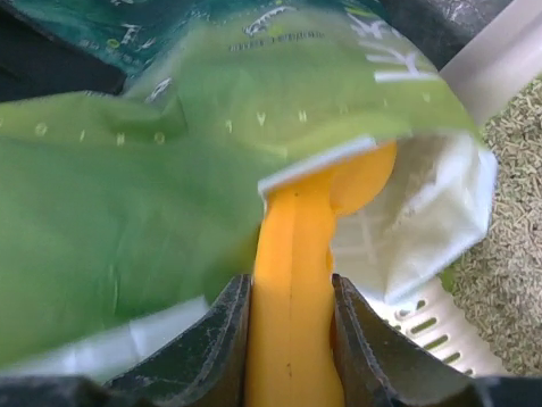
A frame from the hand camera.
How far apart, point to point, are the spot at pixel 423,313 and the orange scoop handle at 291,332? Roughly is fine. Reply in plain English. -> The Euclidean distance from the spot at pixel 423,313 to the orange scoop handle at 291,332 measures 19 cm.
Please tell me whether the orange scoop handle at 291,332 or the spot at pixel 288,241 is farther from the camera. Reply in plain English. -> Comparing how far the orange scoop handle at 291,332 and the spot at pixel 288,241 are from the camera, the farther is the spot at pixel 288,241.
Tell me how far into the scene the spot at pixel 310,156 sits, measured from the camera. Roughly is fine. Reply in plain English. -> The spot at pixel 310,156 has a depth from the camera of 16 cm.
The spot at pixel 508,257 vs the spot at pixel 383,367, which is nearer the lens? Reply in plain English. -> Looking at the spot at pixel 508,257 and the spot at pixel 383,367, the camera sits closer to the spot at pixel 383,367.
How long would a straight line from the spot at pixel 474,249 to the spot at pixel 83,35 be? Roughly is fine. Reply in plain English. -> The segment joining the spot at pixel 474,249 and the spot at pixel 83,35 has a length of 27 cm.
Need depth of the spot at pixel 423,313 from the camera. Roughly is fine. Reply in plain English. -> In camera coordinates, the spot at pixel 423,313 has a depth of 28 cm.
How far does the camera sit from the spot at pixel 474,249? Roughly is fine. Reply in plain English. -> The distance between the lens and the spot at pixel 474,249 is 33 cm.
